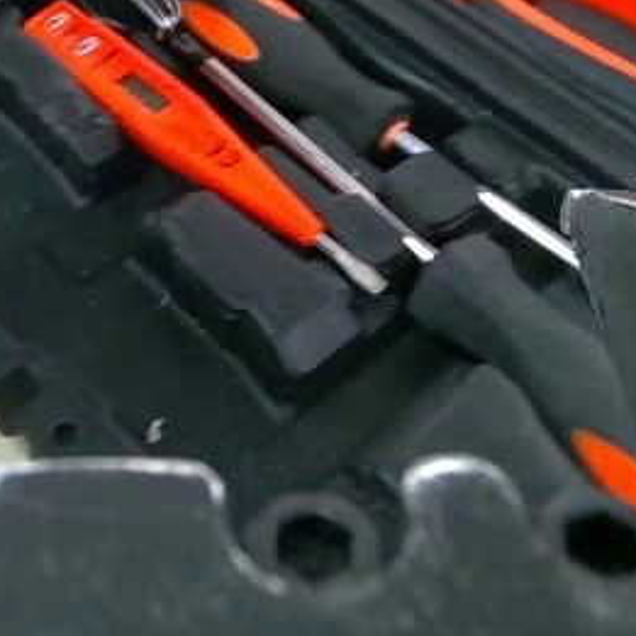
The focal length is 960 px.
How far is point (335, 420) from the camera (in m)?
0.205
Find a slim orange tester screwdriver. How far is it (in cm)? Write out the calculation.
Location: (174, 125)
Edge pixels: (187, 174), (230, 130)
Size in pixels = √((230 − 187)² + (174 − 130)²) = 62 px
True size ≈ 1.5 cm
Distance from the camera = focal length × true size ÷ size in pixels = 960 × 1.5 ÷ 62 = 23.2 cm
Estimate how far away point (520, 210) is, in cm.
22.7
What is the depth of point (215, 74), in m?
0.252
